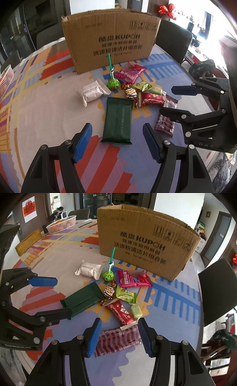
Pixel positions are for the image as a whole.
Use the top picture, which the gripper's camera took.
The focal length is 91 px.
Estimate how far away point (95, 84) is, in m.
0.18
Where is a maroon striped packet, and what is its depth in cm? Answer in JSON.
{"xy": [166, 123], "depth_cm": 15.7}
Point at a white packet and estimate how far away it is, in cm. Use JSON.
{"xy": [92, 93], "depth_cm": 16.8}
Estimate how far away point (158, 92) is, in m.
0.19
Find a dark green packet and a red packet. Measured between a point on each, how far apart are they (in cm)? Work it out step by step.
Dark green packet: pixel (118, 121), depth ~ 15.8 cm
Red packet: pixel (151, 101), depth ~ 17.1 cm
Gap across the image ~ 7.5 cm
Depth gap = 17.1 - 15.8 = 1.3 cm
Straight-line distance = sqrt(gap across the image**2 + depth gap**2) = sqrt(7.5**2 + 1.3**2) = 7.6 cm
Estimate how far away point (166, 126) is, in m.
0.15
